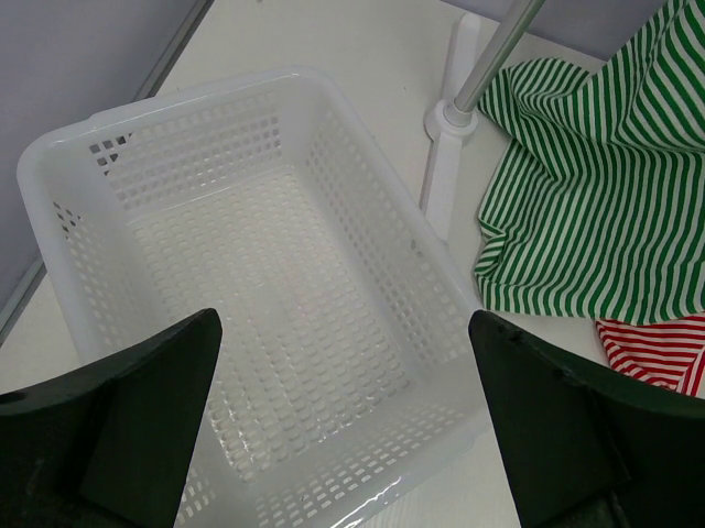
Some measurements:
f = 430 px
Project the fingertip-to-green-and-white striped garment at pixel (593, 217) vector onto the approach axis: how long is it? around 255 millimetres
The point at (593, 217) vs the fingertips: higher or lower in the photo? higher
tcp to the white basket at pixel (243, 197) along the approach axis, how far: around 261 millimetres
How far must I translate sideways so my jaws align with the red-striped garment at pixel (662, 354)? right by 317 millimetres
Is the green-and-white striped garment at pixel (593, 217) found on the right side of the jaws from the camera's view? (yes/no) yes
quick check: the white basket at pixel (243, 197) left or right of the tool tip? left
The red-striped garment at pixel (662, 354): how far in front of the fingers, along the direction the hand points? around 134 millimetres
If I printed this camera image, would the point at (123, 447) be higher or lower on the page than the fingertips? lower
